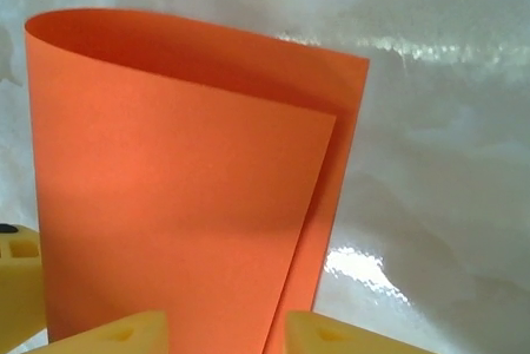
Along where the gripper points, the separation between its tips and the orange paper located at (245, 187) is 0.8 inches.
